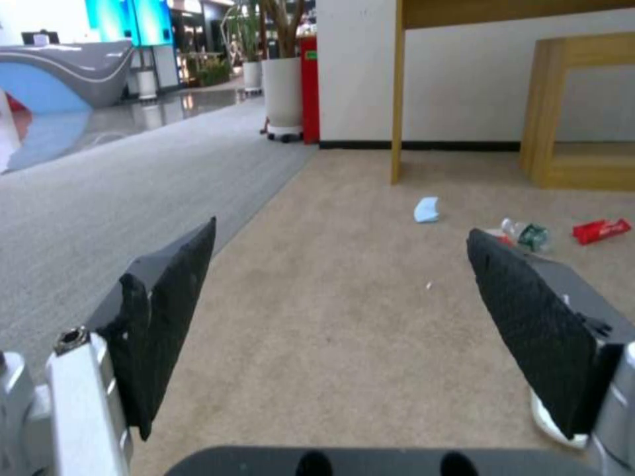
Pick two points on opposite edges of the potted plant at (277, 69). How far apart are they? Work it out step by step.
Physical span ≈ 28.1 cm
Opposite edges: (263, 69), (300, 69)
Span in the image = 300 − 263 = 37 px
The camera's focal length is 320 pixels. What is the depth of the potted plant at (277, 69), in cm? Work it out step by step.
Depth = focal length × physical span / span in the image = 320 × 28.1 / 37 = 243.0 cm
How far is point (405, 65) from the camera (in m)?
2.01
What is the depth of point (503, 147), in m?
1.96
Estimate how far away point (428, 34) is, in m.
1.94
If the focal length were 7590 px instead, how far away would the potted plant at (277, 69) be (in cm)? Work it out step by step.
Depth = focal length × physical span / span in the image = 7590 × 28.1 / 37 = 5764.3 cm
